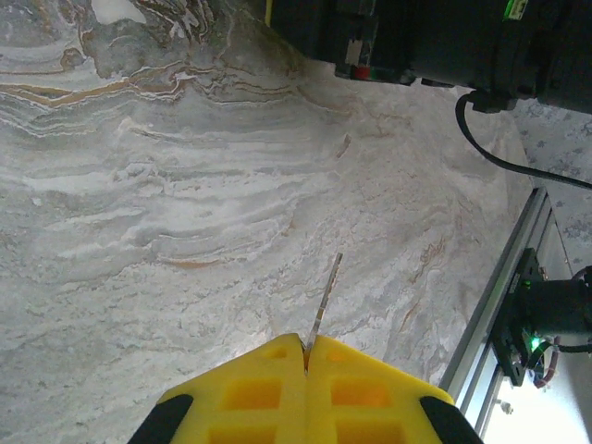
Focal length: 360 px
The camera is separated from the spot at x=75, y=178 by 12.9 centimeters.
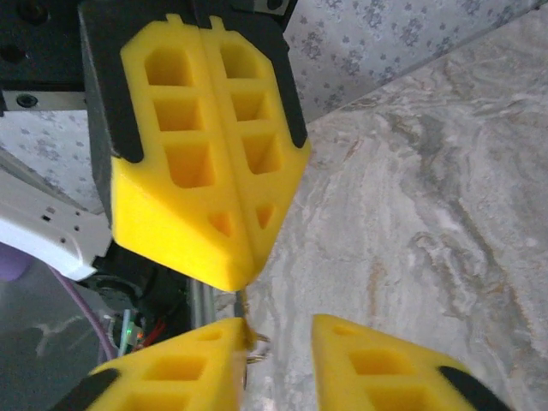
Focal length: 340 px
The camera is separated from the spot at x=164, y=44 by 7.7 centimeters.
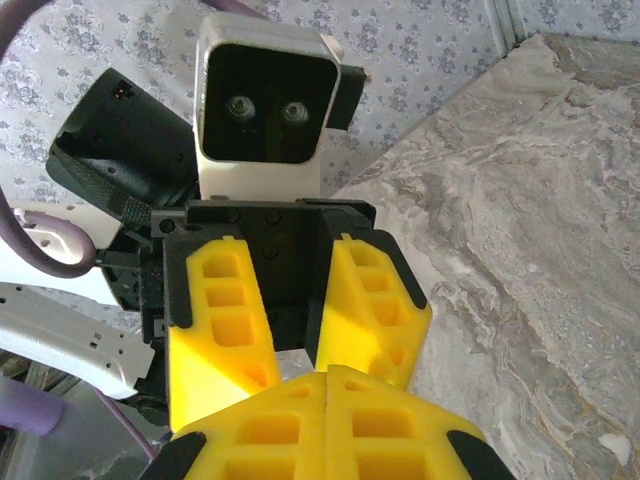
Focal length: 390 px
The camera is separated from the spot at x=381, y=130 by 76.3 centimeters.
